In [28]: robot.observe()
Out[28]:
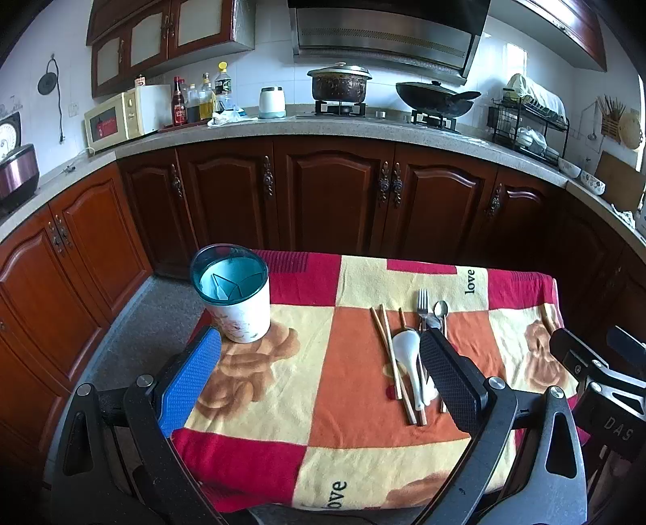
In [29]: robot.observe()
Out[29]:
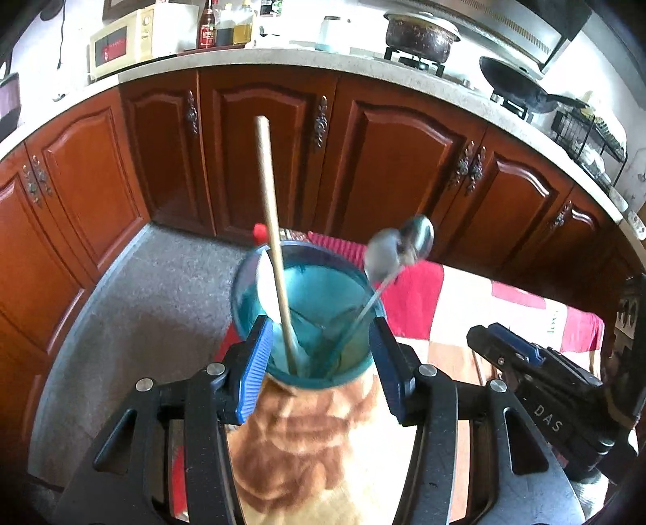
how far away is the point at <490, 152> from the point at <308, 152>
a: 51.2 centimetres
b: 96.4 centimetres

a

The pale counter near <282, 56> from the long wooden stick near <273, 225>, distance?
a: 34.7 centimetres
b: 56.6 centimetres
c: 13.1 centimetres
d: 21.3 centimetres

b

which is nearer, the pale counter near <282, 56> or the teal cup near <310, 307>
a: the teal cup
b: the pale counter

a

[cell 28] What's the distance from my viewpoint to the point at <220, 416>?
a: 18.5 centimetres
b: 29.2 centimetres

b

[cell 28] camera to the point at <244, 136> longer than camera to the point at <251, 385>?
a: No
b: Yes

b

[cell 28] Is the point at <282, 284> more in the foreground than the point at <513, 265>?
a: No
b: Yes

b

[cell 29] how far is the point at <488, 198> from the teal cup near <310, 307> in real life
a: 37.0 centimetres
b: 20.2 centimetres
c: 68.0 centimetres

c

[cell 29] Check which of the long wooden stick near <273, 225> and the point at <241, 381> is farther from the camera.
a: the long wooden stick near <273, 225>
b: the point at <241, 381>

a

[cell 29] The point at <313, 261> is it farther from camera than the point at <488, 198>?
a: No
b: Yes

a

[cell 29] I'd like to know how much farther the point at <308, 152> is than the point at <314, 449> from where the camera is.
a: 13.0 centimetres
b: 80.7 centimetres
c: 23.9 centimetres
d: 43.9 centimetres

d

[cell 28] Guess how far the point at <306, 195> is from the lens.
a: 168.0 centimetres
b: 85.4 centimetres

b

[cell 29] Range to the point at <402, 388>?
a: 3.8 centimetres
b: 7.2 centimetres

b

